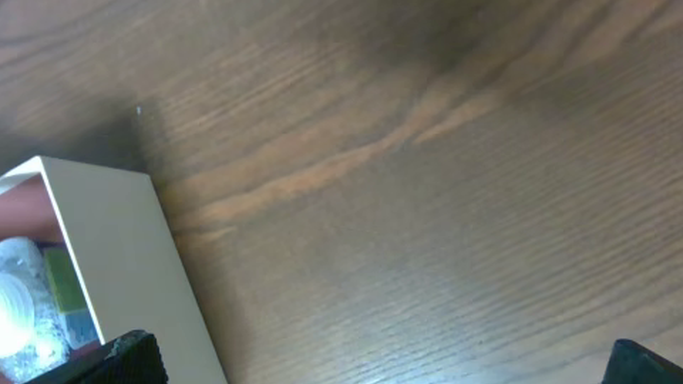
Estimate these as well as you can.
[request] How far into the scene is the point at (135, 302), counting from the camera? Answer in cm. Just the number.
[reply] 28.4
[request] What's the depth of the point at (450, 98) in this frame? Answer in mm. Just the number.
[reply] 302
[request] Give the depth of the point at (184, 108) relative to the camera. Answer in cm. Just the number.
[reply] 35.8
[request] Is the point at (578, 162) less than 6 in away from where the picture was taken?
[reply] no
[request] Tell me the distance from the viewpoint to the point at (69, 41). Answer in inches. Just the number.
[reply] 15.5
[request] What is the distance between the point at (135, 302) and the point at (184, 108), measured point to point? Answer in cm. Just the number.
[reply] 14.8
